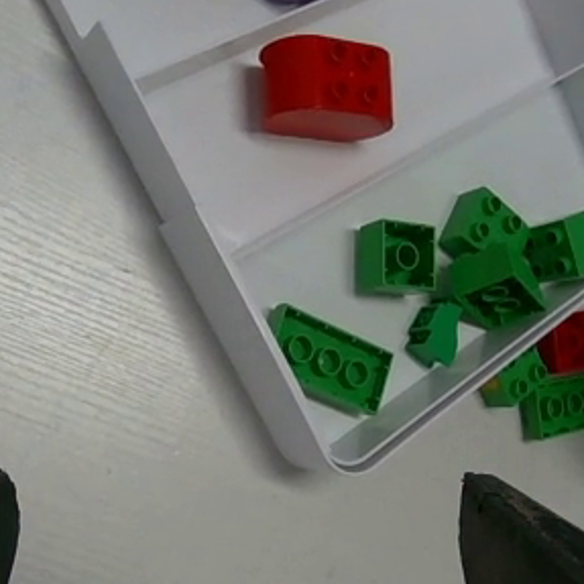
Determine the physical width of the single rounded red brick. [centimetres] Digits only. 5.8
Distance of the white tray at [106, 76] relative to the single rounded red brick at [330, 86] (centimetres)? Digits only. 9.4
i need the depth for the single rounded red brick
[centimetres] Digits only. 33.8
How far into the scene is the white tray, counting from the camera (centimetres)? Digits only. 31.6
